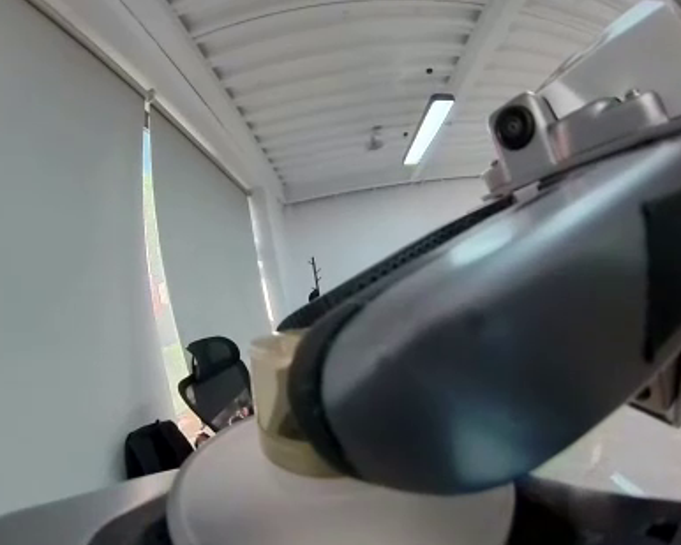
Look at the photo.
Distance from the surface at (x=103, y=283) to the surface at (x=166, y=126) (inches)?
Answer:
52.0 inches.
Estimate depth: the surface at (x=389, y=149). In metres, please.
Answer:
3.600 metres.
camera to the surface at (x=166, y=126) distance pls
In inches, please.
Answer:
65.3 inches.
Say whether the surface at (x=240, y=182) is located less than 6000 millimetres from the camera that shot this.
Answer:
Yes.
